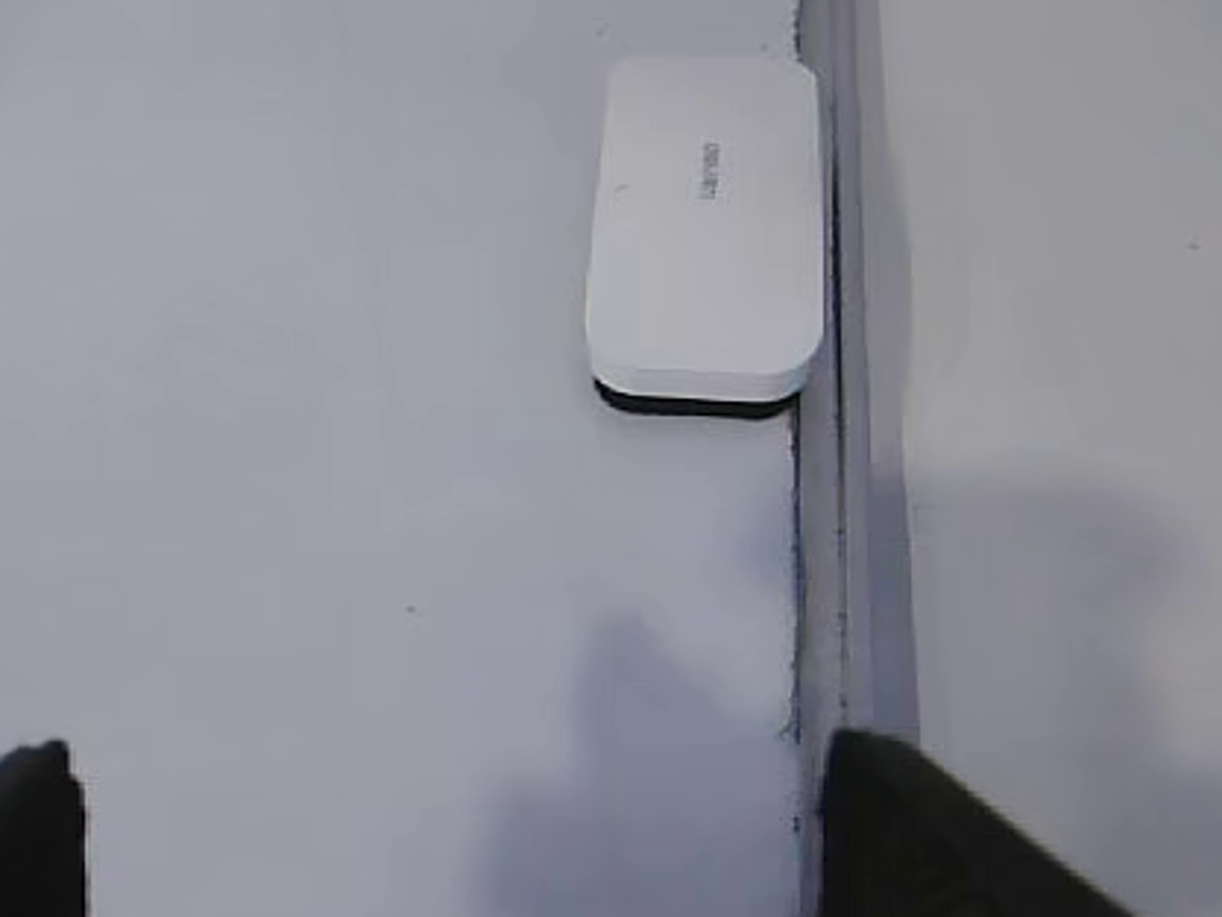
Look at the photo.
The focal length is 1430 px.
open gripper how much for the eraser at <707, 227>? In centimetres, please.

I'd say 6 cm.

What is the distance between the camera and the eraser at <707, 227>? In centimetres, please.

Somewhere near 40 cm.

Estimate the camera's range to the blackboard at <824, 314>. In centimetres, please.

Around 41 cm.

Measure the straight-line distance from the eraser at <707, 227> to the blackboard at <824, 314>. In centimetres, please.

About 4 cm.

